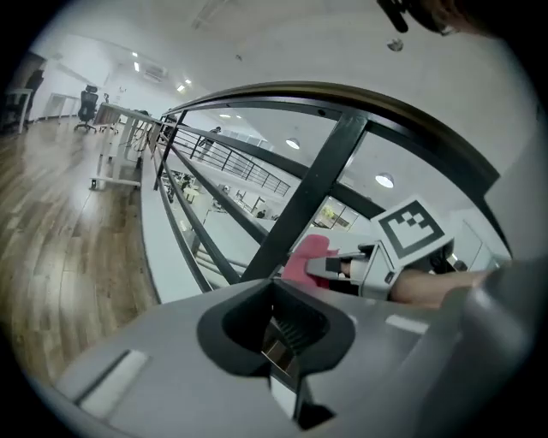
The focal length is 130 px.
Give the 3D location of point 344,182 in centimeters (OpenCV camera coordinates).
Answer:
(316.1, -156.3, 505.5)

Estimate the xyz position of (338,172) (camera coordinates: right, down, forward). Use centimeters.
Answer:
(11.3, -7.8, 19.7)

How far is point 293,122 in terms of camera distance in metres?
3.748

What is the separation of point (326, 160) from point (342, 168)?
1.28 inches

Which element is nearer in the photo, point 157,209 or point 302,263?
point 302,263

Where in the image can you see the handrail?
(359,98)

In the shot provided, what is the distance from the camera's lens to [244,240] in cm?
213.6

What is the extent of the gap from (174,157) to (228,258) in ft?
9.480

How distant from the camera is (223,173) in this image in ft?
13.223

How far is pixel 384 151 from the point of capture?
2.670 meters

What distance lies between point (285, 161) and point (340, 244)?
4.641ft

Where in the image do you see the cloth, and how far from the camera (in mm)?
(300, 257), 212 mm

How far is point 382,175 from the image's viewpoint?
228.4cm

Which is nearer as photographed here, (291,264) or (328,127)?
(291,264)

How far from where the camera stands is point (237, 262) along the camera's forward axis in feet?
7.055

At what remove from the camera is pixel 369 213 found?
18.2cm

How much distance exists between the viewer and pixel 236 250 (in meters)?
2.207

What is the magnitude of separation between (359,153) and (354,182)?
193.3cm
